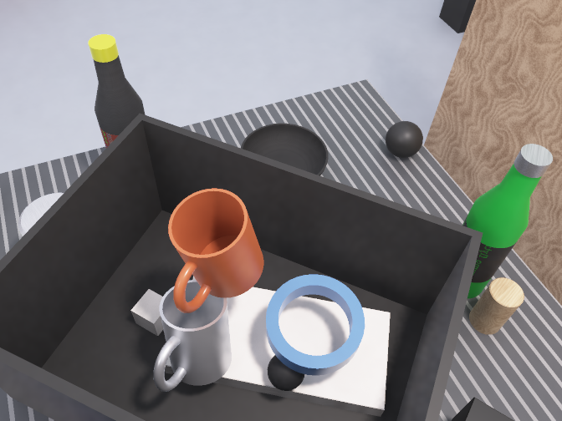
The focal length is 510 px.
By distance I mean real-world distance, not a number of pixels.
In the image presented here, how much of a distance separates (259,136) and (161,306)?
0.371m

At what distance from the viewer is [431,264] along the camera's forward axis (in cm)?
56.5

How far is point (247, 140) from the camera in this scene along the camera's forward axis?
30.60 inches

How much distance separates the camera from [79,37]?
218.0 centimetres

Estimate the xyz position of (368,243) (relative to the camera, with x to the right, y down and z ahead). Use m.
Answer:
(0.099, 0.038, 0.584)

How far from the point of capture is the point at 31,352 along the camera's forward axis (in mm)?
547

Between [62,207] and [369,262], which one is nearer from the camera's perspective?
[62,207]

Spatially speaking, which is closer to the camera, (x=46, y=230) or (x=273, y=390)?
(x=46, y=230)

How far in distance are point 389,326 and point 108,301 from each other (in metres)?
0.341

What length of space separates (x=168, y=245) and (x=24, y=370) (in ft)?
0.972

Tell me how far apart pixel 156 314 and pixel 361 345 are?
0.236 meters

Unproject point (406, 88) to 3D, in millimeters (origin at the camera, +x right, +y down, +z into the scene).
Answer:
(500, -486, 2054)

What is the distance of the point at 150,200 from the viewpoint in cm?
68.1

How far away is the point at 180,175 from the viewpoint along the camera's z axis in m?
0.642

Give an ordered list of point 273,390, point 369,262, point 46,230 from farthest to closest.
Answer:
1. point 369,262
2. point 273,390
3. point 46,230

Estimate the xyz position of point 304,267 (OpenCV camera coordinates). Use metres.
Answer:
(0.031, 0.075, 0.673)

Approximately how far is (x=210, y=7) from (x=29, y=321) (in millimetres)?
2125

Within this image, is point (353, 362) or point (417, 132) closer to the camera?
point (353, 362)

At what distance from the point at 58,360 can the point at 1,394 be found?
65 mm

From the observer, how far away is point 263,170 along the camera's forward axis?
0.567m

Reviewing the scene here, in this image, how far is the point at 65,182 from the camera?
0.751 metres

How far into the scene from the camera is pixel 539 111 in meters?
0.861

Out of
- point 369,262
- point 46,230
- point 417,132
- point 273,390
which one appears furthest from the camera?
point 417,132
